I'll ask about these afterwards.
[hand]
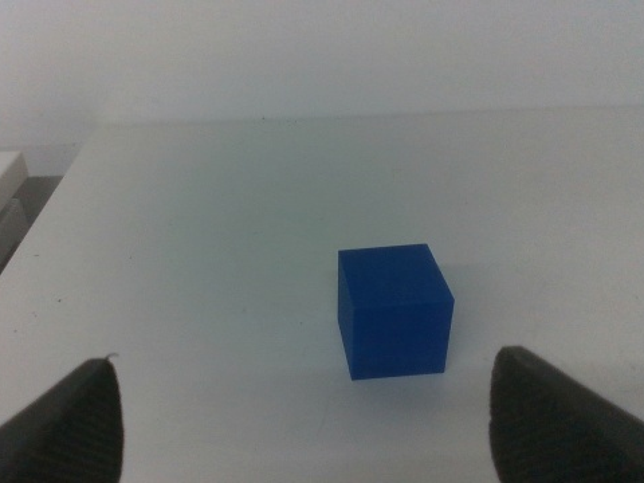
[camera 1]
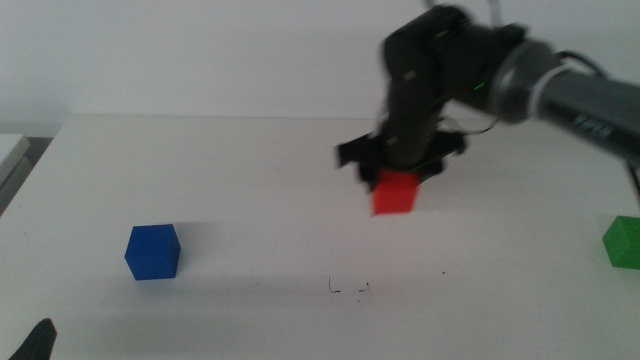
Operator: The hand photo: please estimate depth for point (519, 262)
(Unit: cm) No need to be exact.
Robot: 41 cm
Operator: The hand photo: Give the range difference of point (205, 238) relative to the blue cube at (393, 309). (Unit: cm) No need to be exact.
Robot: 14 cm
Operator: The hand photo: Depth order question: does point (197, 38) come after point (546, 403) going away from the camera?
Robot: yes
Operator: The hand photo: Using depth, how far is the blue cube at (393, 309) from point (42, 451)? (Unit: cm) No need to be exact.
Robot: 22 cm
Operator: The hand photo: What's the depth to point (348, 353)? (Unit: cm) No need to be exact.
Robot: 32 cm
